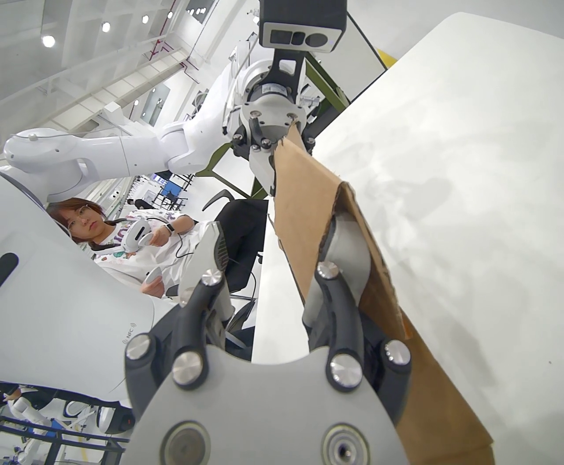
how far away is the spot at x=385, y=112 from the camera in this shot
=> 0.395 m
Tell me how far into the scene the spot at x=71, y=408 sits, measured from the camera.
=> 1.978 m
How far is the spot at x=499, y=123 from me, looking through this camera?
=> 0.224 m
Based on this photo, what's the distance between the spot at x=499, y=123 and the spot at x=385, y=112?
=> 0.203 m
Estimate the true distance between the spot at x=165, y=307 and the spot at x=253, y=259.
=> 0.386 m
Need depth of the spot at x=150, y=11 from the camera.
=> 4.489 m
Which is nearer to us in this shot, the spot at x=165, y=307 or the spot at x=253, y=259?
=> the spot at x=165, y=307
